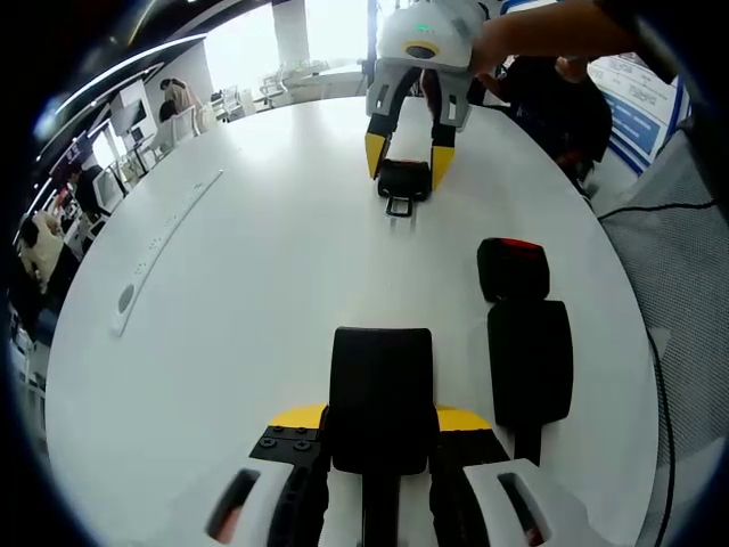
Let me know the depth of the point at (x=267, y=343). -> About 0.147 m
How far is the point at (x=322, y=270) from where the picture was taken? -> About 0.178 m
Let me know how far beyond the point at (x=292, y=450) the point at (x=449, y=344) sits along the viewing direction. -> About 0.081 m
